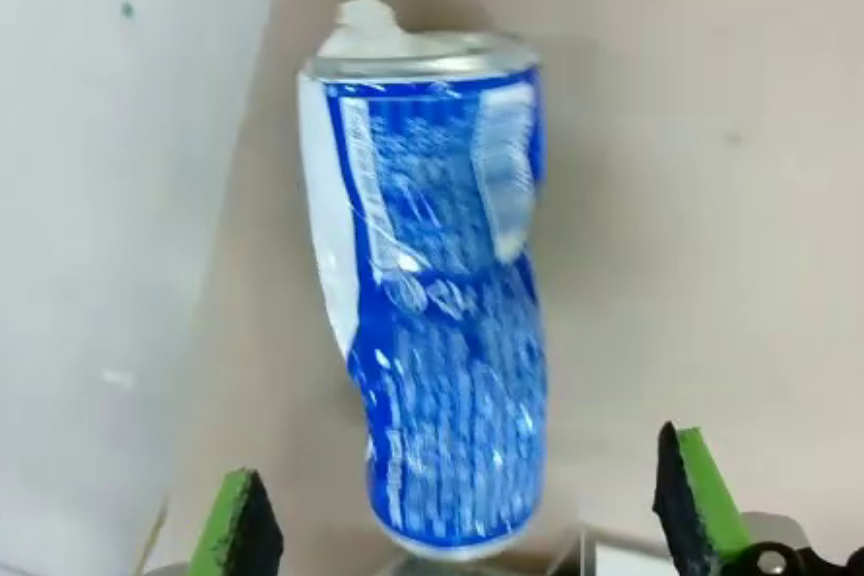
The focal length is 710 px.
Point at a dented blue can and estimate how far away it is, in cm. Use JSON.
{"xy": [433, 319], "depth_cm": 15.2}
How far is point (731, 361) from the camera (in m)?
0.217
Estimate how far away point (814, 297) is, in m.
0.206
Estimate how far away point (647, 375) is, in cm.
22.0
